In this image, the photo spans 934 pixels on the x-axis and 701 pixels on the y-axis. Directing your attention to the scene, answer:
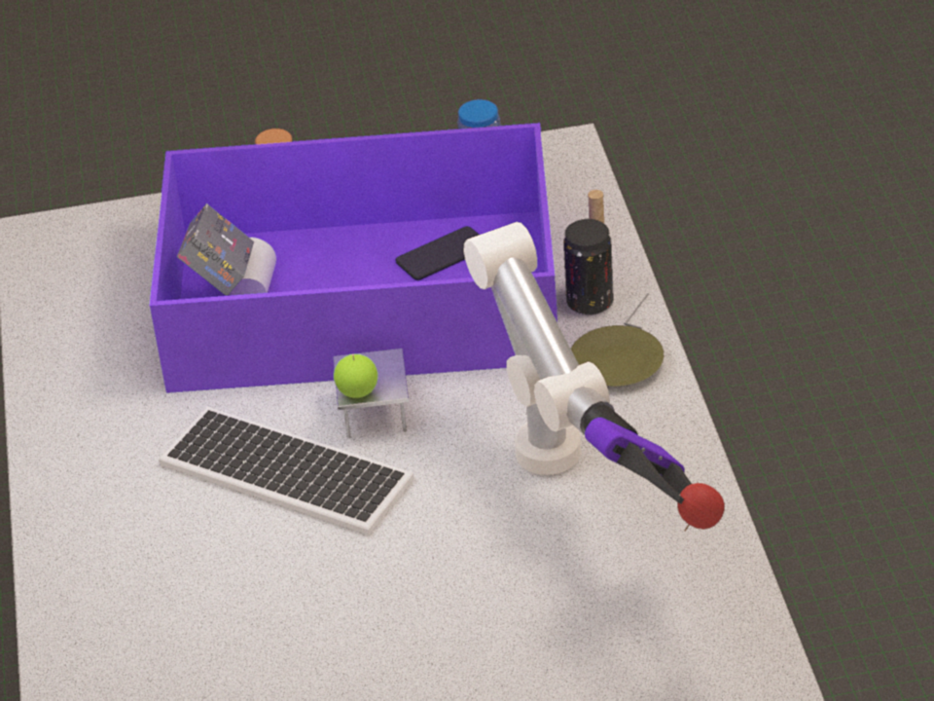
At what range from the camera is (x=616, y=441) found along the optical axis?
3180 millimetres

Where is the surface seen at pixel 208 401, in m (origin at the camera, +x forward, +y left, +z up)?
(3.721, 0.390, -0.077)

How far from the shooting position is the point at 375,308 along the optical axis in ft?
11.984

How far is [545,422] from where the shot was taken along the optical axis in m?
3.386

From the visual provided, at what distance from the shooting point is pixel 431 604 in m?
3.356

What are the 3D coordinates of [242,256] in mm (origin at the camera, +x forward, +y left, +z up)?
(3744, 341, 143)

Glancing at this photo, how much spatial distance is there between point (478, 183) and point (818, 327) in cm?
116.6

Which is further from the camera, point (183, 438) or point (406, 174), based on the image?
point (406, 174)

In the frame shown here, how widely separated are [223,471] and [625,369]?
24.58 inches

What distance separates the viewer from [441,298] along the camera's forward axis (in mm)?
3645

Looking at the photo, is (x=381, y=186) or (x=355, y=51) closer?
(x=381, y=186)

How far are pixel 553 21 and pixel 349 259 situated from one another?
203.9 centimetres

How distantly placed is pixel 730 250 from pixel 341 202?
1347 mm

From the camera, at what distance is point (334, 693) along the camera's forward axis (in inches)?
127.58

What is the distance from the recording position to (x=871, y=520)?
447.5 cm

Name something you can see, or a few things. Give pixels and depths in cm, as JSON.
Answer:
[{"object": "plate", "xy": [620, 353], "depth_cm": 373.5}, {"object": "keyboard", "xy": [287, 469], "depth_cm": 356.4}]

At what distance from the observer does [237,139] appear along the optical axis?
219.30 inches

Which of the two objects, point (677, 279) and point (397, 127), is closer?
point (677, 279)
